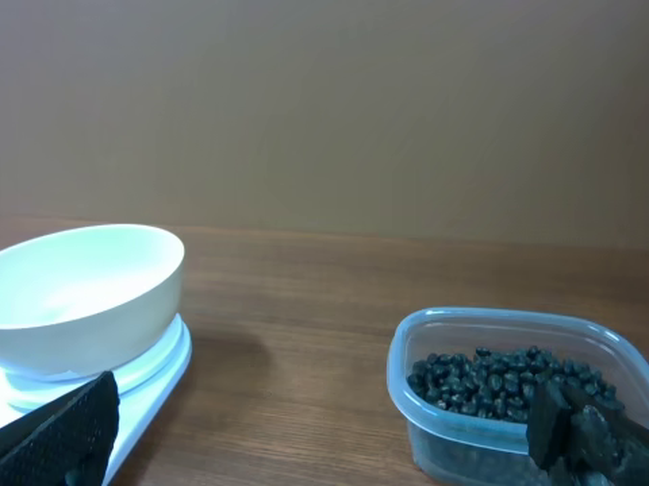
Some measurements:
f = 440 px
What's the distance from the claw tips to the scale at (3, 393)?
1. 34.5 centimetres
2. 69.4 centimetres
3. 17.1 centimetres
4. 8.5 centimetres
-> 1
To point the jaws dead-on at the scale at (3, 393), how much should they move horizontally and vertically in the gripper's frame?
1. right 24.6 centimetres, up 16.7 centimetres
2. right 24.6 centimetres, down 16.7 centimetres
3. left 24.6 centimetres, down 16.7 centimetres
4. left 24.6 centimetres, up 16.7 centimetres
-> 3
